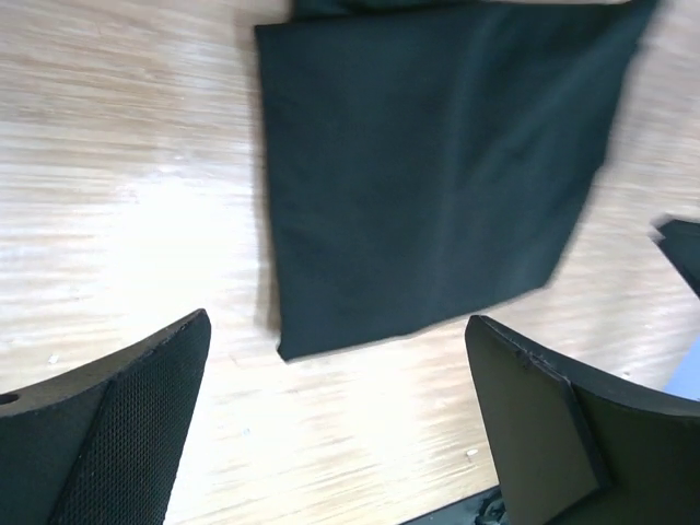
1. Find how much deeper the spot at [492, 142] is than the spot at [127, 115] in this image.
8.1 centimeters.
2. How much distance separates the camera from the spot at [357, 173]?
24.1 centimeters.
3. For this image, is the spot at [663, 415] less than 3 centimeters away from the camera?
No.
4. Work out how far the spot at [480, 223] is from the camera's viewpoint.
30.1 centimeters.
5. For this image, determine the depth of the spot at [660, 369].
65.9 centimeters.
